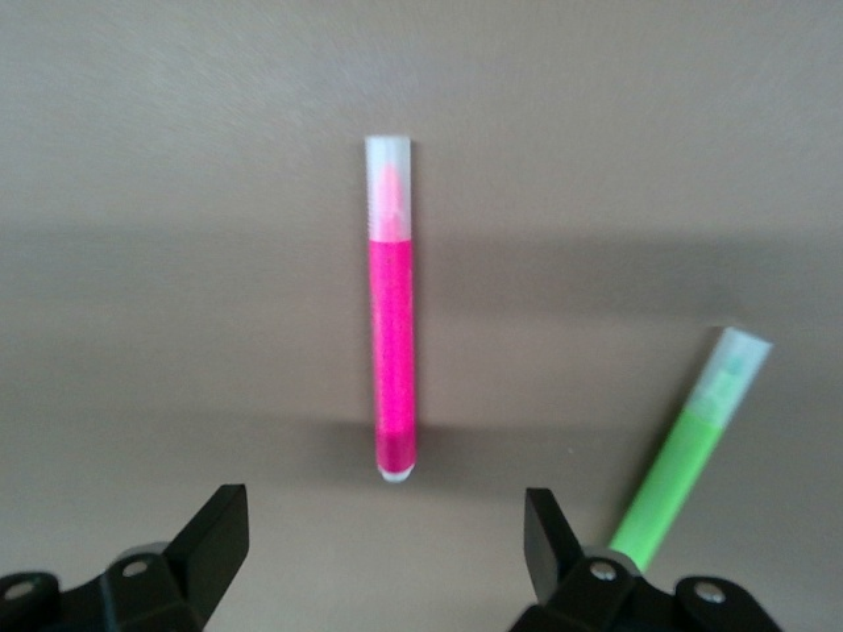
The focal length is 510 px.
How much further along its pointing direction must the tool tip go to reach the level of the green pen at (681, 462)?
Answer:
~3.2 cm
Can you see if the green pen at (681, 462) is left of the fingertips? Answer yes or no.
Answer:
No
